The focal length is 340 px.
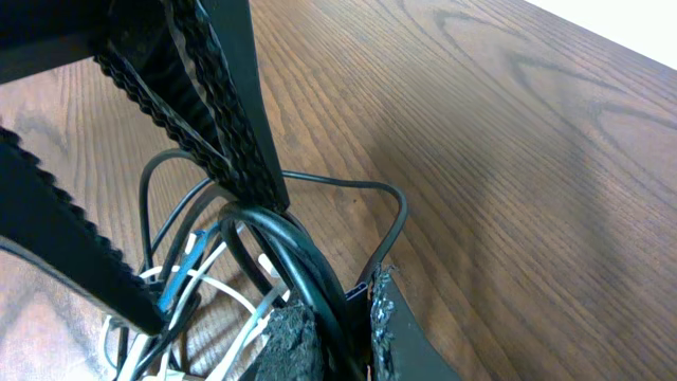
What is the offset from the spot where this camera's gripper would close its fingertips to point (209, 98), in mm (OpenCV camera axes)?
(-35, -60, 2)

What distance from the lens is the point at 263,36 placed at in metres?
0.414

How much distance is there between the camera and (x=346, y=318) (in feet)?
0.264

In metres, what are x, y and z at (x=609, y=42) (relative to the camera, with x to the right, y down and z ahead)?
(0.286, -0.152, 0.354)

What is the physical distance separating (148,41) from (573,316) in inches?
10.01

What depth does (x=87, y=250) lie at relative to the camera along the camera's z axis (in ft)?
0.206

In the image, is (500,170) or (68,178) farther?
(68,178)

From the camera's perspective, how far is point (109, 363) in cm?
21.2

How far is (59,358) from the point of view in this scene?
216 millimetres

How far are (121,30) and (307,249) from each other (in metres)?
0.088

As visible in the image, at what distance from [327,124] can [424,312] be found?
18.3cm

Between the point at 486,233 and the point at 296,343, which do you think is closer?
the point at 296,343

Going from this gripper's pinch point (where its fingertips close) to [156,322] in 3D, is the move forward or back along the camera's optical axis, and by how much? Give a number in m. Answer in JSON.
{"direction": "back", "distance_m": 0.019}

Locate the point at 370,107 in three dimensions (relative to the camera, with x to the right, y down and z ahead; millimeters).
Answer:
(33, -77, 326)

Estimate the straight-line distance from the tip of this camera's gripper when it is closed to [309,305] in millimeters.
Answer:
17

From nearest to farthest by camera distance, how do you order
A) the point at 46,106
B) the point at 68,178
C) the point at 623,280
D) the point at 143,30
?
1. the point at 143,30
2. the point at 623,280
3. the point at 68,178
4. the point at 46,106

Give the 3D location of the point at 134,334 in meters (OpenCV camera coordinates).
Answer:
(-0.129, 0.094, 0.219)

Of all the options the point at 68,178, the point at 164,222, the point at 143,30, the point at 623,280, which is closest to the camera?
the point at 143,30

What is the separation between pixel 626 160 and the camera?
0.874ft

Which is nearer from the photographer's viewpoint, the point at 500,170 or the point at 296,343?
the point at 296,343

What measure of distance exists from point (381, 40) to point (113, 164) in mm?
304

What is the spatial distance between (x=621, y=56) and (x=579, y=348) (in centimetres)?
30.3

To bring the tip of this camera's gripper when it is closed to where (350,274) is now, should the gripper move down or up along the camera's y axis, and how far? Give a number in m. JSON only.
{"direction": "down", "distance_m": 0.023}

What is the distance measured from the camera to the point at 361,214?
259mm

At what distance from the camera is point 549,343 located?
0.647ft

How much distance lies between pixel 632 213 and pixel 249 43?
283mm

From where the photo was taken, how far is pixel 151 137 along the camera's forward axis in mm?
329
